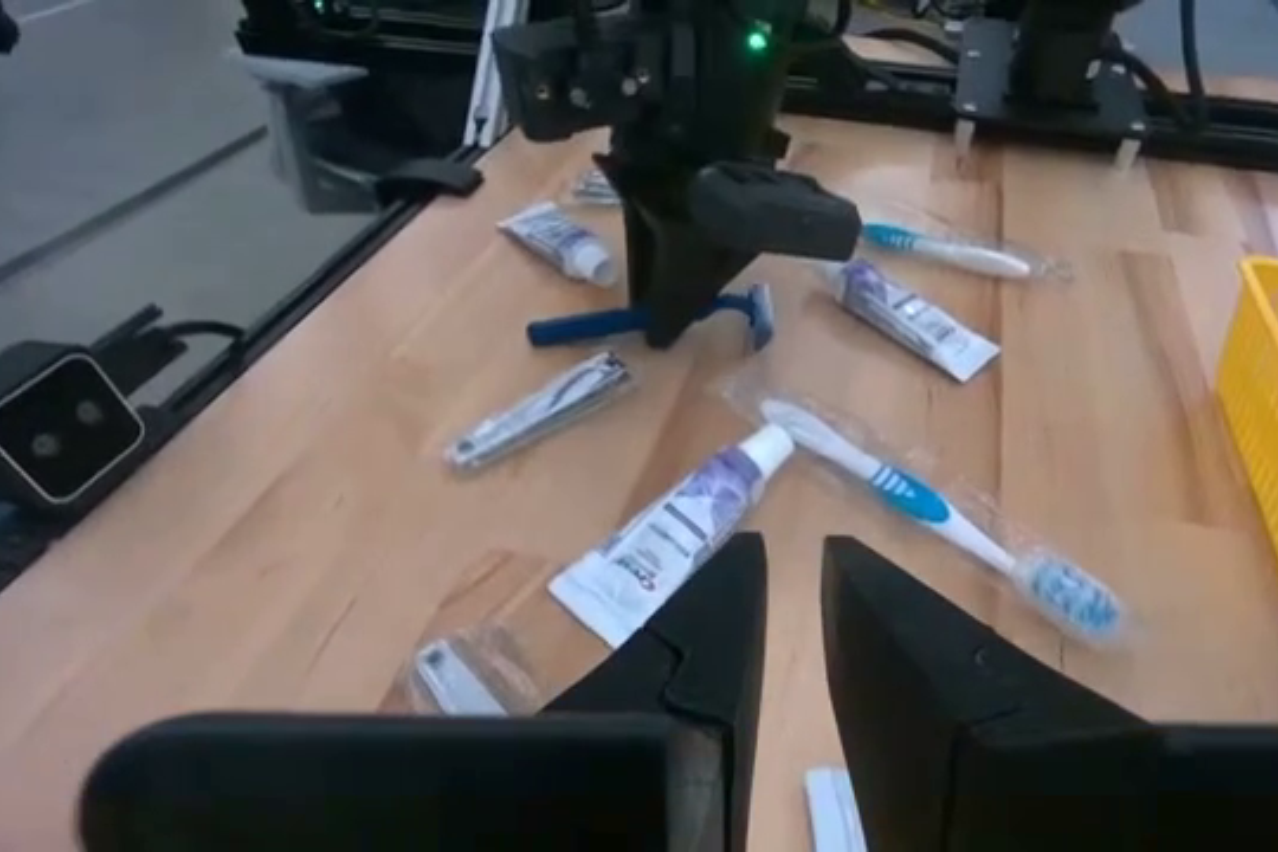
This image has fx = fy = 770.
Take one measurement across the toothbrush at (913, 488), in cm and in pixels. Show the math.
True size ≈ 14.8 cm
Edge pixels: (789, 402), (1119, 631)
Apparent size = √((1119 - 789)² + (631 - 402)²) = 402 px
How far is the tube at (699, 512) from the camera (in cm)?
28.1
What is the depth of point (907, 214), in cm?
45.4
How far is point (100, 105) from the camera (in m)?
2.409
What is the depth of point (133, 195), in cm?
201.5
